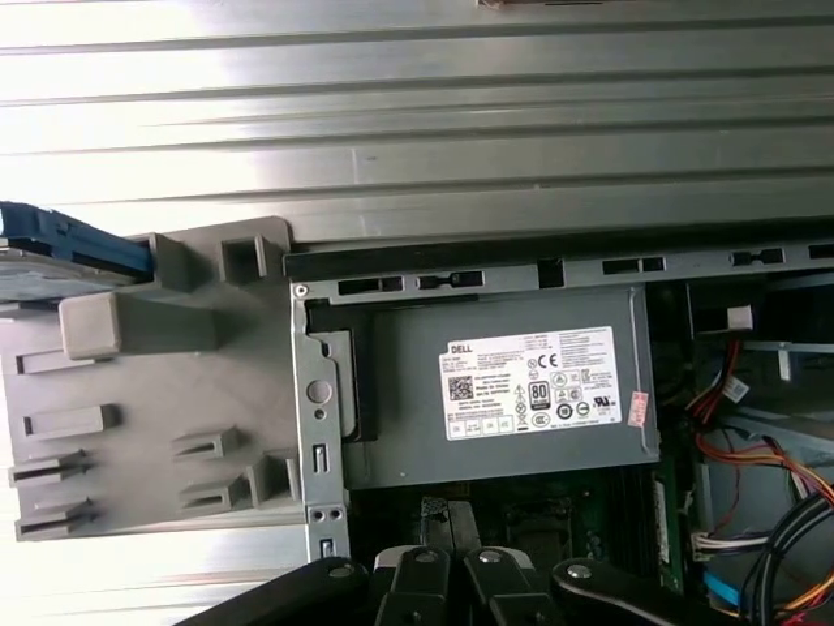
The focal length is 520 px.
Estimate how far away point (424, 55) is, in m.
0.387
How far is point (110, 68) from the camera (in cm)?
38.1
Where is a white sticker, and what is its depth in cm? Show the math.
Position in the image: (542, 381)
Edge pixels: (442, 392), (617, 374)
Apparent span = √((617 - 442)² + (392 - 374)²) = 176 px
Physical span ≈ 7.7 cm
Distance = focal length × physical span / apparent span = 520 × 7.7 / 176 = 22.8 cm
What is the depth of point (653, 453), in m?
0.225
